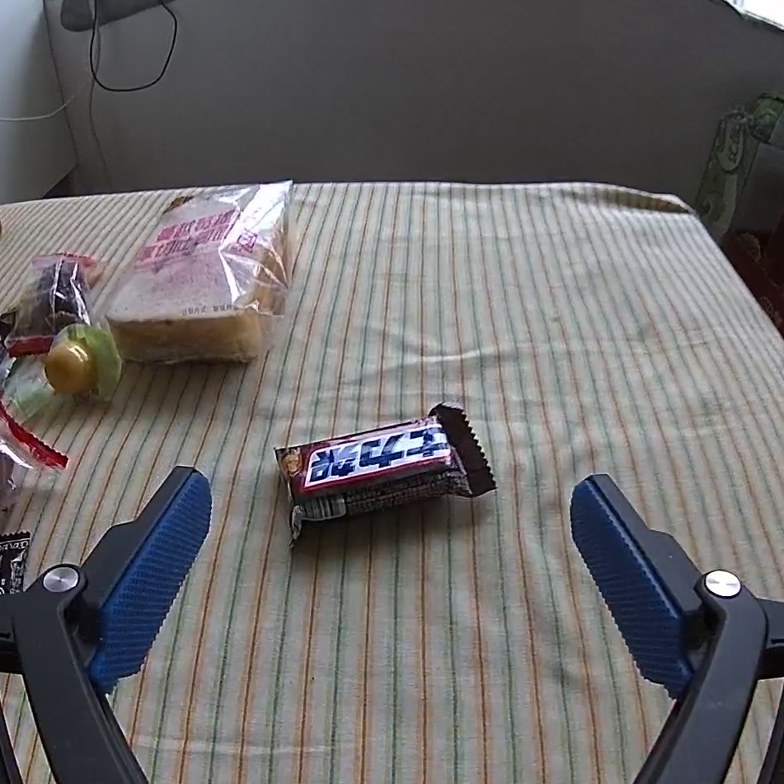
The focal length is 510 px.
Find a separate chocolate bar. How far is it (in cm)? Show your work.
Pixel: (399, 464)
Opposite edges: (374, 429), (392, 506)
Size in the image = sqrt((392 - 374)^2 + (506 - 429)^2) = 79 px
True size ≈ 2.9 cm
Distance = focal length * true size / size in the image = 510 * 2.9 / 79 = 18.7 cm
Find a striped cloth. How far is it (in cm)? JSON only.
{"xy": [417, 698], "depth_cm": 13.1}
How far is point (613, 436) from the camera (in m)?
0.204
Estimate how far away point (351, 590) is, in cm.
15.9
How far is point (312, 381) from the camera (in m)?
0.231
